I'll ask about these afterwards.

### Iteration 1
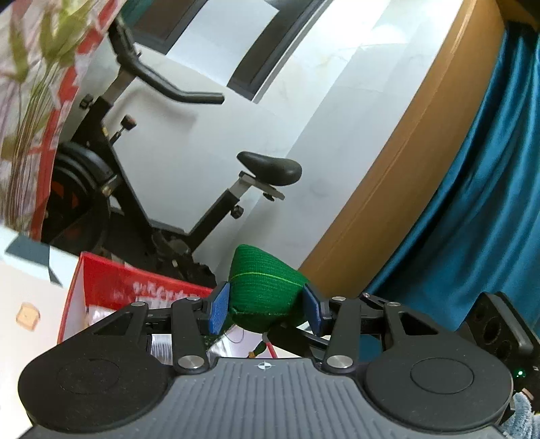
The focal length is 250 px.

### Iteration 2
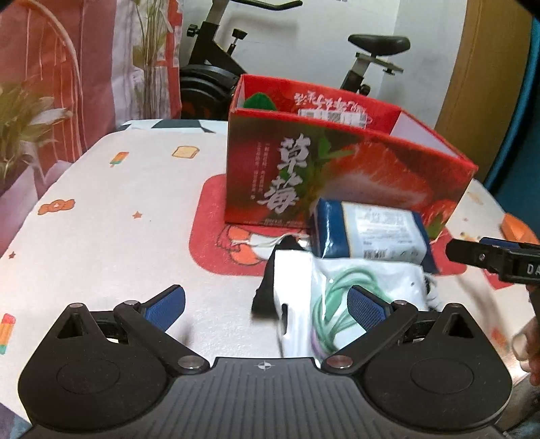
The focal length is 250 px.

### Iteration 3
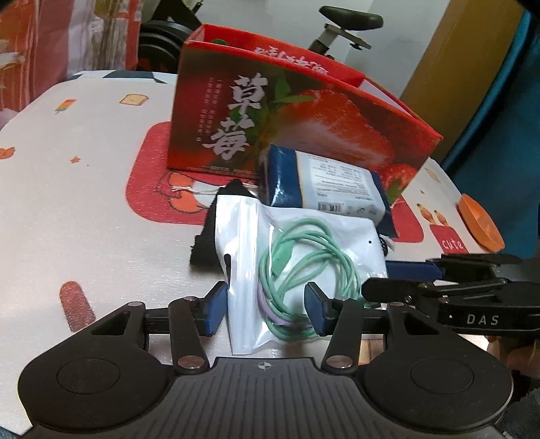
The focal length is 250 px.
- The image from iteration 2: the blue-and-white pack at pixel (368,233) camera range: 225 millimeters
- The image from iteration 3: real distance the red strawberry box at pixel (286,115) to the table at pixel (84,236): 197 millimeters
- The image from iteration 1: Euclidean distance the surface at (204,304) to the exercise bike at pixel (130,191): 834 millimeters
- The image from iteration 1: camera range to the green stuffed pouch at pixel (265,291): 136 millimeters
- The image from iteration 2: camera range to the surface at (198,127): 487 millimeters
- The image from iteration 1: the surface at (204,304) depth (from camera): 102 millimeters
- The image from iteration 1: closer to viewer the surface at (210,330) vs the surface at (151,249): the surface at (210,330)
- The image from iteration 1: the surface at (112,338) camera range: 62 millimeters
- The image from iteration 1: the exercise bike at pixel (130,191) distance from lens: 788 millimeters
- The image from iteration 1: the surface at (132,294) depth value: 349 millimeters
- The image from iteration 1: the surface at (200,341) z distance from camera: 69 millimeters
